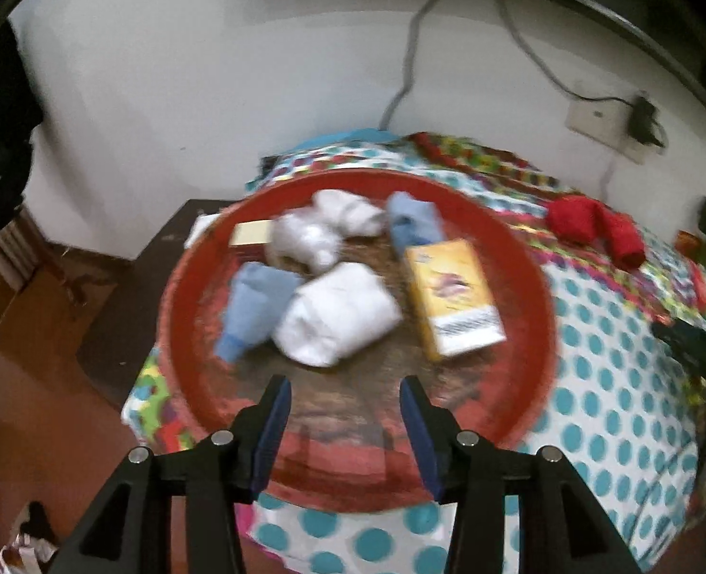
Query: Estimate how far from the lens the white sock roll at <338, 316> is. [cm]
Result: 18.7cm.
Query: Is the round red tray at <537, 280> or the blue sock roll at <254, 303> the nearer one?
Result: The blue sock roll, I think.
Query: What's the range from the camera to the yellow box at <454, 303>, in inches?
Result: 7.9in, roughly.
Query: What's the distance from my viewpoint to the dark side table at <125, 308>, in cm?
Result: Approximately 43.0cm.
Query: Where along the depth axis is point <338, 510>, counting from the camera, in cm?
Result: Depth: 11.8cm.
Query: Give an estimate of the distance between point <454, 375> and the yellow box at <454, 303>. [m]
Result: Best guess: 0.055m.
